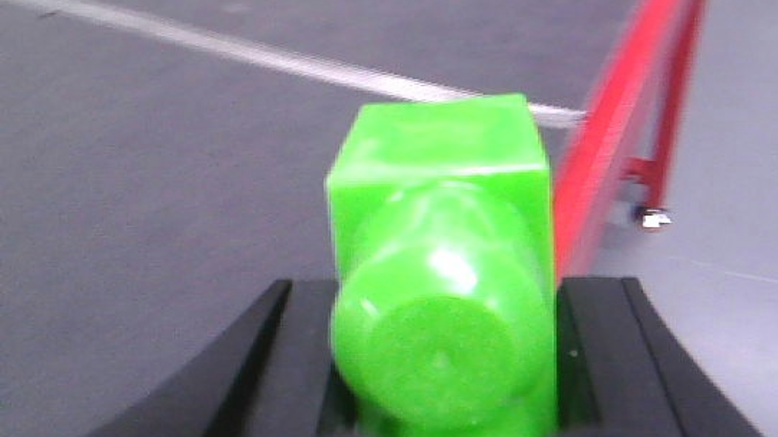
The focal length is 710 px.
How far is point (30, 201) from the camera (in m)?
0.64
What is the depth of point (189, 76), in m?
0.77
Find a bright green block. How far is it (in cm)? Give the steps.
Location: (439, 187)
Opposite edges: (337, 303), (553, 296)
Size in pixels = sqrt((553 - 337)**2 + (303 - 296)**2) = 216 px
Physical size ~ 3.1 cm
Depth = focal length * physical size / size in pixels = 710 * 3.1 / 216 = 10.2 cm
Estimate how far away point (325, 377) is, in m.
0.09
